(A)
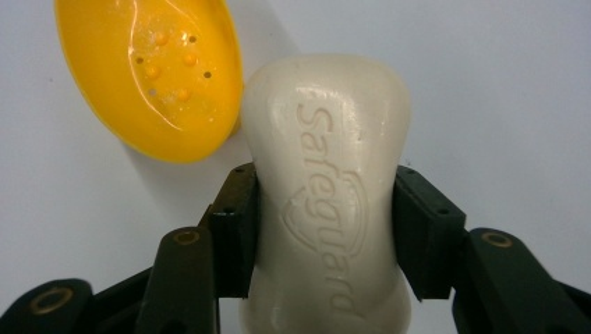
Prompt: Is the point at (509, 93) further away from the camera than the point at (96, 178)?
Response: Yes.

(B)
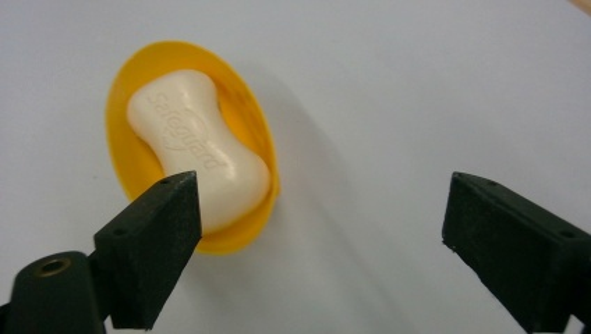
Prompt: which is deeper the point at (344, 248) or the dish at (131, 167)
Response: The point at (344, 248).

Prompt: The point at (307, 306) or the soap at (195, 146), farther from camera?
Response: The point at (307, 306).

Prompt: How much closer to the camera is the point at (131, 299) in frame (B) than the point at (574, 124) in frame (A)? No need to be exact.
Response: 15cm.

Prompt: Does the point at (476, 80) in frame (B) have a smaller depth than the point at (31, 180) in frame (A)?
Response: No.

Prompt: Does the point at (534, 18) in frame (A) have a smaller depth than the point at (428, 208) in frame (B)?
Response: No.

